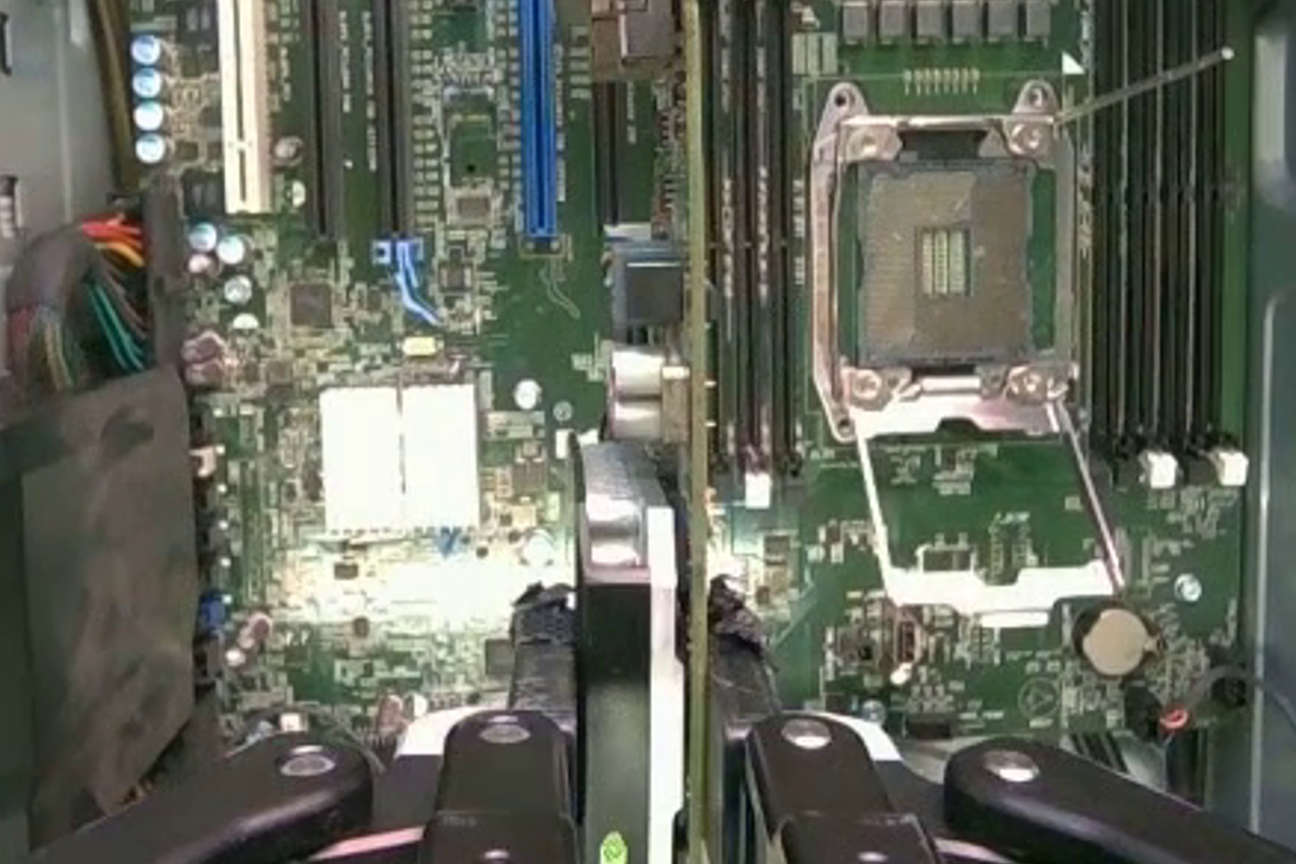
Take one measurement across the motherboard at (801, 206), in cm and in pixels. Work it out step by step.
True size ≈ 30.5 cm
Opposite edges: (186, 223), (1245, 195)
Size in pixels = √((1245 - 186)² + (223 - 195)²) = 1059 px
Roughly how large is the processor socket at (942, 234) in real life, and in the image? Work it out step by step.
True size ≈ 8.7 cm
Opposite edges: (941, 118), (945, 423)
Size in pixels = √((945 - 941)² + (423 - 118)²) = 305 px
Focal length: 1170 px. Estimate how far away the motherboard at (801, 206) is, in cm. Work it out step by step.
Distance from the camera = focal length · true size / size in pixels = 1170 · 30.5 / 1059 = 33.7 cm
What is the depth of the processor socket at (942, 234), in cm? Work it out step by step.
Distance from the camera = focal length · true size / size in pixels = 1170 · 8.7 / 305 = 33.4 cm
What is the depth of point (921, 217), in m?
0.34
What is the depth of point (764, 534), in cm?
34.2
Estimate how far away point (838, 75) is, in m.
0.33
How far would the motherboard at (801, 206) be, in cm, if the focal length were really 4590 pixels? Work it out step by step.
Distance from the camera = focal length · true size / size in pixels = 4590 · 30.5 / 1059 = 132.2 cm
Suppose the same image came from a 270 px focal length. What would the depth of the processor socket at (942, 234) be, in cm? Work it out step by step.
Distance from the camera = focal length · true size / size in pixels = 270 · 8.7 / 305 = 7.7 cm
